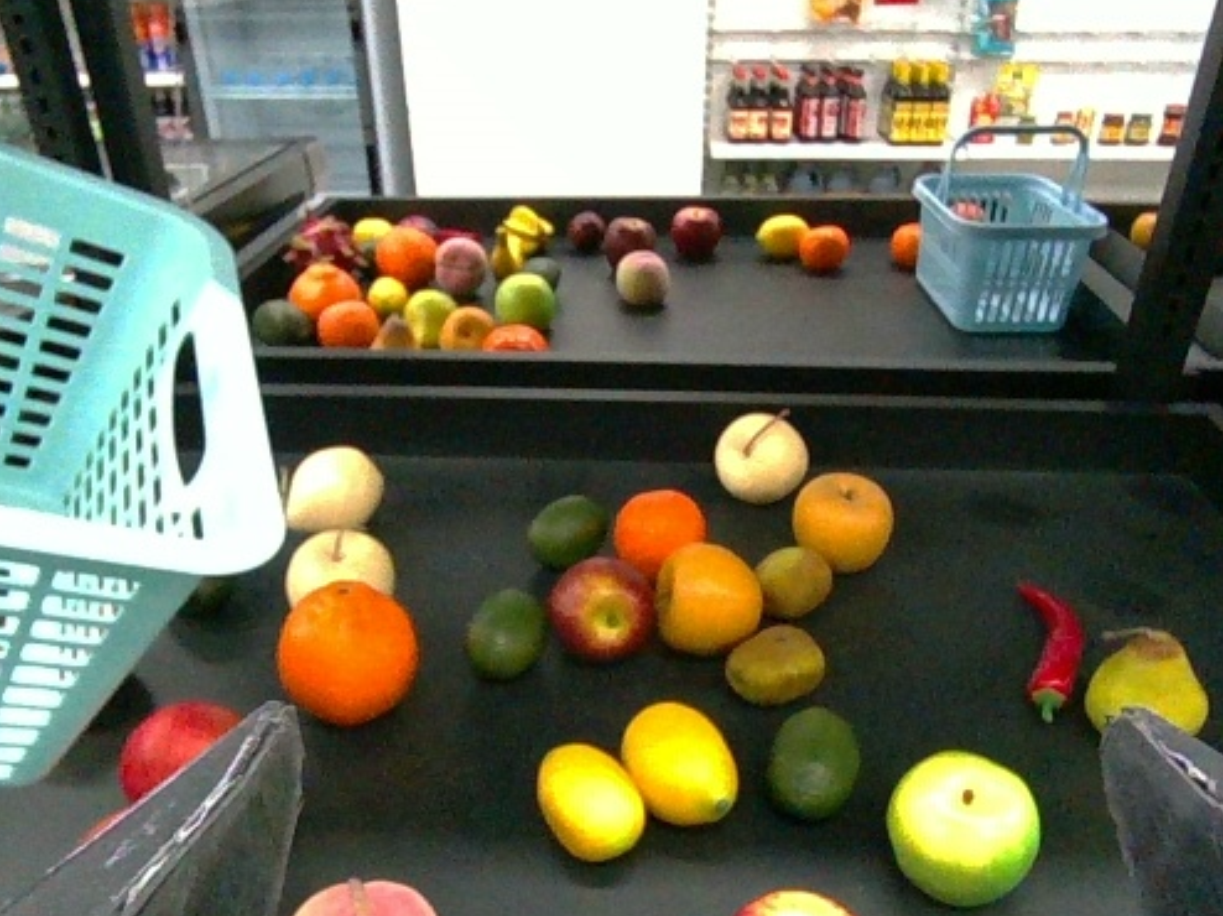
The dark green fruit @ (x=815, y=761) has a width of 57 millimetres.
